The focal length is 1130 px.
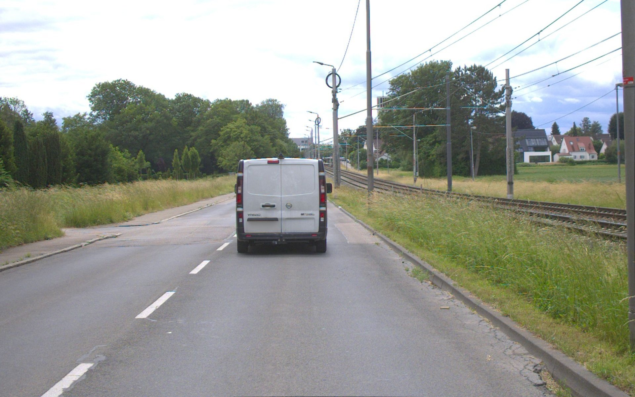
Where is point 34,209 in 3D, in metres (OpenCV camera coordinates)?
(-6.89, 0.36, 27.84)

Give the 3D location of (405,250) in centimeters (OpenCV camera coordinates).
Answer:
(189, 116, 2373)

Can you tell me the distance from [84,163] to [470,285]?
58078mm

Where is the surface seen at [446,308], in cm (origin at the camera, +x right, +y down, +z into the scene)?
(158, 136, 1361)

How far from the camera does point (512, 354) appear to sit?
32.5 feet

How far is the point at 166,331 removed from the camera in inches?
451

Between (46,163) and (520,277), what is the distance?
182ft

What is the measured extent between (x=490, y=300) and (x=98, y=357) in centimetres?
527

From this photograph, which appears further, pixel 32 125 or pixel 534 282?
pixel 32 125

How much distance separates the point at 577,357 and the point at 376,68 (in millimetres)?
32152

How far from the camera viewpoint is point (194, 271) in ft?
62.8

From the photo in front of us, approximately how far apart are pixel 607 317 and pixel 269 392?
11.1 ft

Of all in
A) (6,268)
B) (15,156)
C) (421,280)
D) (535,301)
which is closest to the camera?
(535,301)

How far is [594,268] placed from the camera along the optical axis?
10055 mm

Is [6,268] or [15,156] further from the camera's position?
[15,156]

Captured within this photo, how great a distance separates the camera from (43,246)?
89.6ft

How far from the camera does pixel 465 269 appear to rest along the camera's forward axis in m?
17.4

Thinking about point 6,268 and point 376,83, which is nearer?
point 6,268

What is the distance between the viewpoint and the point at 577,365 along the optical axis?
8765mm

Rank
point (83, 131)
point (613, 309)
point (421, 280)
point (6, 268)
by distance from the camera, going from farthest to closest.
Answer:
point (83, 131) > point (6, 268) > point (421, 280) > point (613, 309)

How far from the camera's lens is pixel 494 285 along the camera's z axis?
1474 cm

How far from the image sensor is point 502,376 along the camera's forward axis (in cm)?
883

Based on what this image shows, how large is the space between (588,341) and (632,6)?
3.06 m
